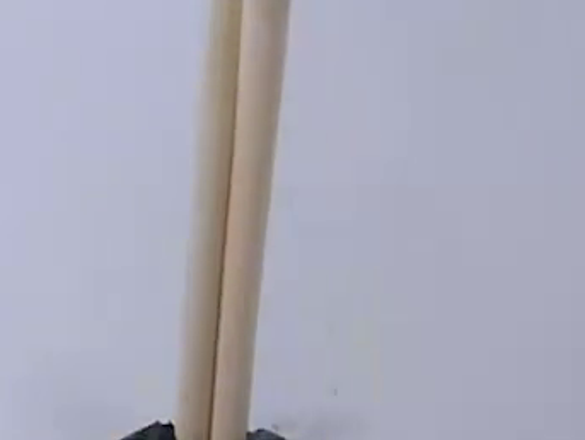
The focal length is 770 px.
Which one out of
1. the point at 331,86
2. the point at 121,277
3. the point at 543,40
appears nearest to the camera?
the point at 543,40

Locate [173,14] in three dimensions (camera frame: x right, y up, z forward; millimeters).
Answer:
(-52, 89, 342)

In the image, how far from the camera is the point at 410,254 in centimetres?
32.2

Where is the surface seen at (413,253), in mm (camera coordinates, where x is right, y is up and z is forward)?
(50, -14, 321)

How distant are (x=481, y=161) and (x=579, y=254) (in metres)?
0.05

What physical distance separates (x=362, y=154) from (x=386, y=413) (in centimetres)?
11.4

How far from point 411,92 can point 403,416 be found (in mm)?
138

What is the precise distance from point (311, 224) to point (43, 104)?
5.70 inches

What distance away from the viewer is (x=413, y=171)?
31.6 centimetres

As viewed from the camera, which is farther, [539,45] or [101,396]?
[101,396]

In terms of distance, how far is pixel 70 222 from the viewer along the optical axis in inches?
14.85

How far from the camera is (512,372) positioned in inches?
12.40

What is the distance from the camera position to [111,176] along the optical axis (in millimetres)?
366

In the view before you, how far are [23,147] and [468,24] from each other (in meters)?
0.22

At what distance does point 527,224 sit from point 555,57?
6.2 cm

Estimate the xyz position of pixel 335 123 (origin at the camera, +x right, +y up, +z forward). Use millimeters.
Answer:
(18, 40, 324)

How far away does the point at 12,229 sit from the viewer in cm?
39.0

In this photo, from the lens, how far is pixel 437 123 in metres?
0.31

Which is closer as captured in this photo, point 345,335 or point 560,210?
point 560,210

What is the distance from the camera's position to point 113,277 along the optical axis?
14.71 inches

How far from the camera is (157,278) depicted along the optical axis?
365 millimetres

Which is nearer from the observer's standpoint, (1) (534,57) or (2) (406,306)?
(1) (534,57)

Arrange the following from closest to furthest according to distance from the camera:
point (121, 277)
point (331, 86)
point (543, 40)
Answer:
point (543, 40)
point (331, 86)
point (121, 277)
